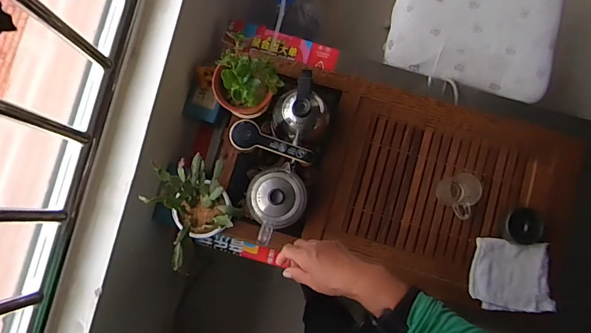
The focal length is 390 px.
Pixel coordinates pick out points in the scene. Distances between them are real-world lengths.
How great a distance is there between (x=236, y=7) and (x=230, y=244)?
2.241ft

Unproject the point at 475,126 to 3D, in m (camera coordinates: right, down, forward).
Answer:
(0.431, -0.095, 0.943)

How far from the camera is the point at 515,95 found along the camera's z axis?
1.081 meters

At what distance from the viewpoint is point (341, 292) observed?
0.527m

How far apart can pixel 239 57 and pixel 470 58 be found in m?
0.644

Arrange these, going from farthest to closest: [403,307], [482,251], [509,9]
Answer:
[509,9]
[482,251]
[403,307]

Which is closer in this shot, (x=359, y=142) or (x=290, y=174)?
(x=290, y=174)

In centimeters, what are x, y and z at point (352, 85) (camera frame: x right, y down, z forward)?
(13.8, -19.5, 95.1)

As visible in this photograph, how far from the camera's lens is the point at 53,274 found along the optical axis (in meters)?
0.622

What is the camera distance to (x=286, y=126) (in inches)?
33.33

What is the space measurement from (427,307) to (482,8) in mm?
890

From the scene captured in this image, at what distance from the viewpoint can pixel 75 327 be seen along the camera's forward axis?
74.5 centimetres

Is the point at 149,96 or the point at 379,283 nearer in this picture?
the point at 379,283

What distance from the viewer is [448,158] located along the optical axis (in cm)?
95.2

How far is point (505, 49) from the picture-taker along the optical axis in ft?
3.446

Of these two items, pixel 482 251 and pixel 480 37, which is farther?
pixel 480 37

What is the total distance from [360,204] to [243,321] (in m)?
0.690

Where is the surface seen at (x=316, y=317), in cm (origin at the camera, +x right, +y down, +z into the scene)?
(5.1, 36.9, 96.3)

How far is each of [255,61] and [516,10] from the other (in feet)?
2.415

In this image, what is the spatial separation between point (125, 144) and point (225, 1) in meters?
0.540

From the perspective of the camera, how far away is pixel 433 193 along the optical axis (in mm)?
944

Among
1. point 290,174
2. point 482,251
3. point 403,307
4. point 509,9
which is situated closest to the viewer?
point 403,307

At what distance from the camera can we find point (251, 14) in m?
1.198
